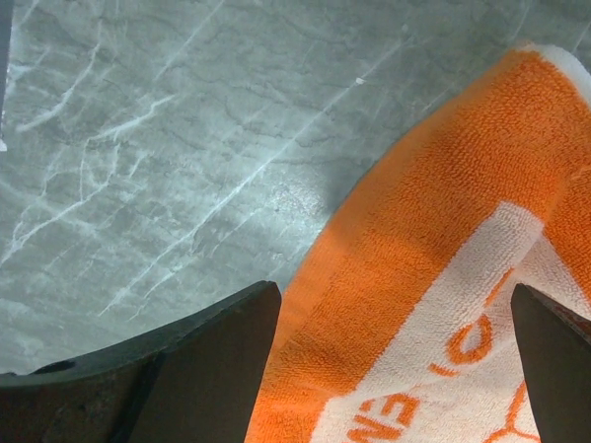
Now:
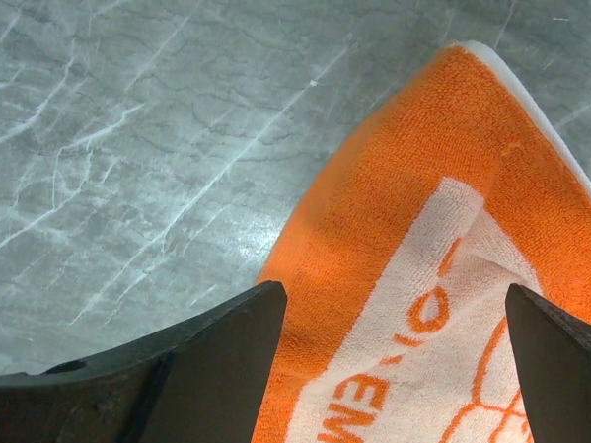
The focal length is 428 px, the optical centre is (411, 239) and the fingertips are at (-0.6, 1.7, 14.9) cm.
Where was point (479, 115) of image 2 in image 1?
[549, 133]
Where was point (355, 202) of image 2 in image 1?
[398, 220]
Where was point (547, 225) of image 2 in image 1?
out of view
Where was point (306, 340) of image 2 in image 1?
[335, 358]
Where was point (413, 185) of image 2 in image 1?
[466, 208]
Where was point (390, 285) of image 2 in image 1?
[430, 312]
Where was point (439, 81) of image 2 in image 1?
[508, 94]
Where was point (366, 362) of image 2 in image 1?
[398, 387]
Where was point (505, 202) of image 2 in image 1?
[567, 227]
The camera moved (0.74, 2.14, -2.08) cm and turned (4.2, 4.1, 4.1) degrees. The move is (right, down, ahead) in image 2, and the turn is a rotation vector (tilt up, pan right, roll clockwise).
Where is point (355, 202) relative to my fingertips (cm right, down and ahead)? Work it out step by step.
Match in image 1: (398, 220)
Lens distortion: small
Corrected for the turn = (398, 220) rotated by (-4.2, -4.1, -4.1) degrees = (367, 253)
Shift in y = 253 - 202 = 51 px
Pixels from centre = 253 - 239 = 14 px
Depth = (focal length × move down - pixels from centre × move ahead) / shift = (428 × 2.14 - 14 × (-2.08)) / 51 = (915.92 - (-29.12)) / 51 = 945.04 / 51 = 18.5 cm
Right of the camera = (x - centre x) × depth / focal length = (355 - 411) × 18.5 / 428 = -2.4 cm
Down from the camera = (y - centre y) × depth / focal length = (202 - 239) × 18.5 / 428 = -1.6 cm
From the fingertips = (right, down, depth) - fingertips = (-2.4, -1.6, 18.5) - (-0.6, 1.7, 14.9) = (-1.8, -3.3, 3.6) cm
Between the fingers? no
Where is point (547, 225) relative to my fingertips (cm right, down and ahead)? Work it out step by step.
Match in image 1: out of view, so can't triangulate
Depth by eye ≈ 20.4 cm
Right of the camera = (x - centre x) × depth / focal length = (547 - 411) × 20.4 / 428 = 6.5 cm
Down from the camera = (y - centre y) × depth / focal length = (225 - 239) × 20.4 / 428 = -0.7 cm
From the fingertips = (right, down, depth) - fingertips = (6.5, -0.7, 20.4) - (-0.6, 1.7, 14.9) = (7.1, -2.4, 5.5) cm
Between the fingers? no
